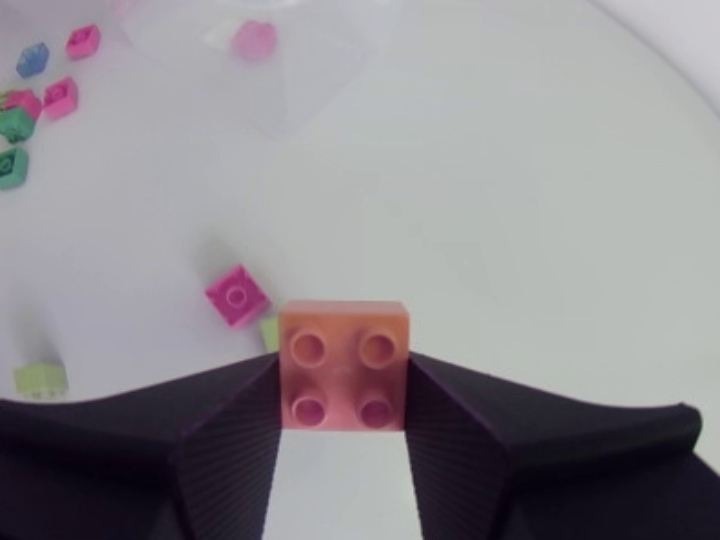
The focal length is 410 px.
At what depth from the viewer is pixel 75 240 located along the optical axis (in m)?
0.275

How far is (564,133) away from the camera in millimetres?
346

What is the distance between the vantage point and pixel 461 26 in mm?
374

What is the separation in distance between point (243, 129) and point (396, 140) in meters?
0.125

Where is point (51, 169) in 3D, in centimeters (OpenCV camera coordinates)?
(-27.9, -8.8, 28.9)

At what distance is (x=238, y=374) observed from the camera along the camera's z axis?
0.076 meters

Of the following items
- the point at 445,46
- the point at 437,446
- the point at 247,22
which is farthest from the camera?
the point at 445,46

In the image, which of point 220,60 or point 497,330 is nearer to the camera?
point 220,60

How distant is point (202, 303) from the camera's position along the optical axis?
0.898ft

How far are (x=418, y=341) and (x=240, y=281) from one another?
12.7 cm

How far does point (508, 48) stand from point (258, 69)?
0.287m

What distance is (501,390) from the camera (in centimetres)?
6.7

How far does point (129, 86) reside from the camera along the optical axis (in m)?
0.319

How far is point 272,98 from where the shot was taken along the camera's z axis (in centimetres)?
26.0

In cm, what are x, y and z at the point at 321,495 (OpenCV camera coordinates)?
(-2.4, 15.2, 24.7)

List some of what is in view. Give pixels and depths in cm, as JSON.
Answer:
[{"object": "studded orange brick", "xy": [345, 352], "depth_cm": 9.4}]

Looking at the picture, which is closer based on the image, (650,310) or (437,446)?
(437,446)

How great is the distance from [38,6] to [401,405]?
2.150 ft
